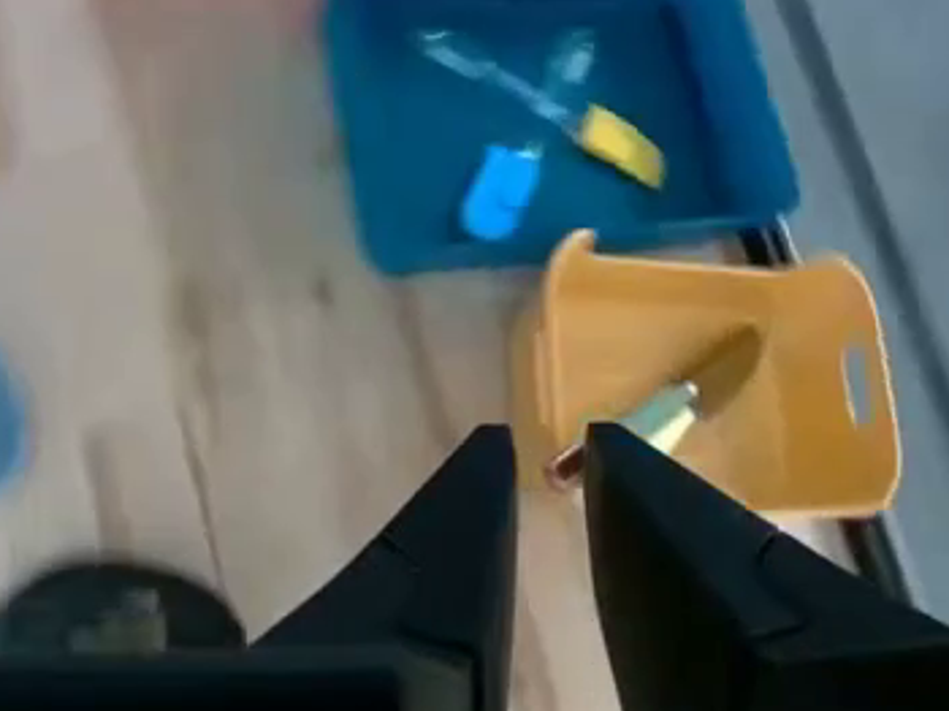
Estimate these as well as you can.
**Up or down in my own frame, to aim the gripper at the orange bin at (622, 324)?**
Down.

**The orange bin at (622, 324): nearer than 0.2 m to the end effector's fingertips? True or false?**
False.

